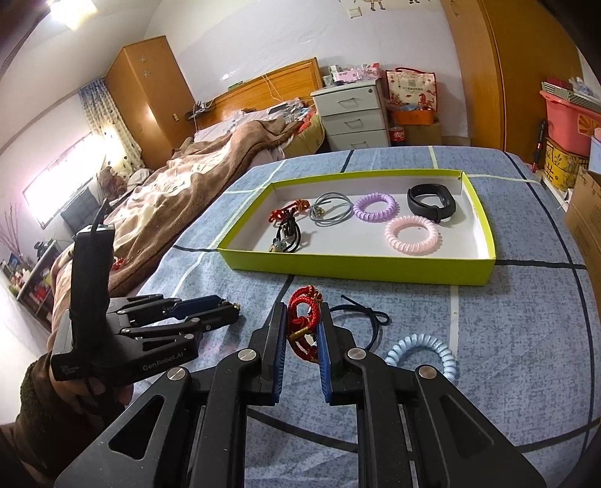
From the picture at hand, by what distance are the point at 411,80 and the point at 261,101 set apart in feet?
4.01

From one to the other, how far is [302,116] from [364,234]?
141.5 cm

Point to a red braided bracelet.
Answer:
[303, 319]

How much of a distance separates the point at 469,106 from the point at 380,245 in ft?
5.28

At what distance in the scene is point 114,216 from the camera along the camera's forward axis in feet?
4.14

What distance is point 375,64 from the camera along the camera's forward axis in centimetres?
112.9

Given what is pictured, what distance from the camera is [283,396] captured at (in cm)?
14.5

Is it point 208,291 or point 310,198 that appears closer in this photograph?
point 208,291

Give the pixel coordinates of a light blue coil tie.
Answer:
[421,353]

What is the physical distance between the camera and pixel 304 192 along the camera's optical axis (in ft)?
1.09

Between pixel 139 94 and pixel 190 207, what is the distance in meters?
2.07

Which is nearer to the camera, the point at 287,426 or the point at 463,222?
the point at 287,426

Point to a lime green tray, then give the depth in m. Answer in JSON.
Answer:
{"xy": [357, 268], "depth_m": 0.188}

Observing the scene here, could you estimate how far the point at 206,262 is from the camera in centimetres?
30.0

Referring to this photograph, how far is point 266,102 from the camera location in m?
1.64

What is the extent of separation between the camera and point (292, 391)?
147 millimetres

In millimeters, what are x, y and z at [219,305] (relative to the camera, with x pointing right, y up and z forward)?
(-81, -55, 224)

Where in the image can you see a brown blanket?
[180,187]

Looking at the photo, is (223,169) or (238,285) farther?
(223,169)

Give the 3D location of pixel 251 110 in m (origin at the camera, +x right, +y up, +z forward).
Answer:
(-0.412, 1.227, 1.710)

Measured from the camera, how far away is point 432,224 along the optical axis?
8.15 inches
